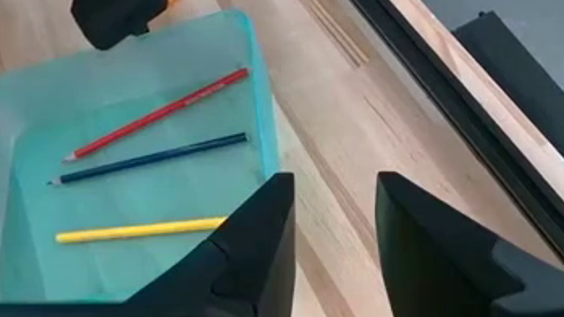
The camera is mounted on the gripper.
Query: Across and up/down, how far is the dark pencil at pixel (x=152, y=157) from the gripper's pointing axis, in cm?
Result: left 12.4 centimeters / down 13.3 centimeters
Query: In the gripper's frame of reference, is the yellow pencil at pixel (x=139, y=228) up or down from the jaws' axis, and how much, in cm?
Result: down 17.1 centimeters
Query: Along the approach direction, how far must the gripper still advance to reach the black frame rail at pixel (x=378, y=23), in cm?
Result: 32.3 centimeters
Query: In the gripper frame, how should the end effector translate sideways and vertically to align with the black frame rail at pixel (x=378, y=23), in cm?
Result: right 5.9 centimeters / down 3.1 centimeters
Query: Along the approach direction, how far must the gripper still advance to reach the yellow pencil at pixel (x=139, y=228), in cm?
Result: 24.2 centimeters
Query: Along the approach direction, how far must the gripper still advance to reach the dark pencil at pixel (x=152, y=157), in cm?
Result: 28.7 centimeters
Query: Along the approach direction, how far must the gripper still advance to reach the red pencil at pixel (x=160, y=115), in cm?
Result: 31.4 centimeters
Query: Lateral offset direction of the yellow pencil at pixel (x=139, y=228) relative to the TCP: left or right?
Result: left
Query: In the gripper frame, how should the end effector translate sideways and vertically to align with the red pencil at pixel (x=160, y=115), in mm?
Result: left 121 millimeters / down 107 millimeters
